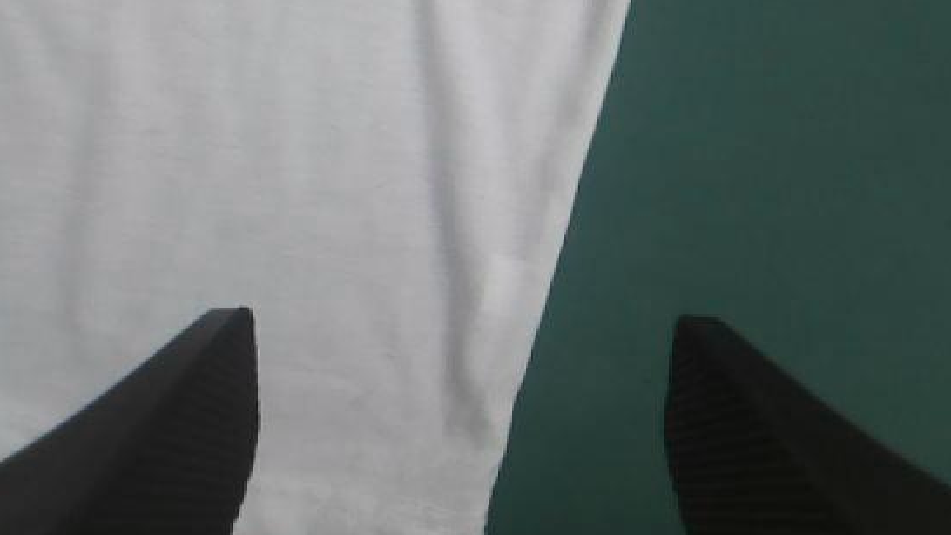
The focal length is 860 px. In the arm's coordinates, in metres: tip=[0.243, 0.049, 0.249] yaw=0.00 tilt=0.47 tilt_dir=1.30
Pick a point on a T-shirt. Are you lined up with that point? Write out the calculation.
T-shirt: pixel (260, 39)
Spot straight below the gripper: (388, 287)
Error right in the image ≈ -0.045 m
Error up in the image ≈ 0.081 m
Image right, in the arm's axes = (cos(yaw), sin(yaw)) = (cos(0.00), sin(0.00)) = (1.000, 0.000)
Image up, in the arm's axes = (-sin(yaw), cos(yaw)) = (0.000, 1.000)
Move = error right × image right + error up × image up = -0.045 × (1.000, 0.000) + 0.081 × (0.000, 1.000) = (-0.045, 0.081) m
Target = tip + move = (0.243, 0.049) + (-0.045, 0.081) = (0.198, 0.130) m
Distance to move = √((-0.045)² + 0.081²) = 0.093 m
Lined up (within 0.02 m)? 0.093 ≥ 0.02, so no
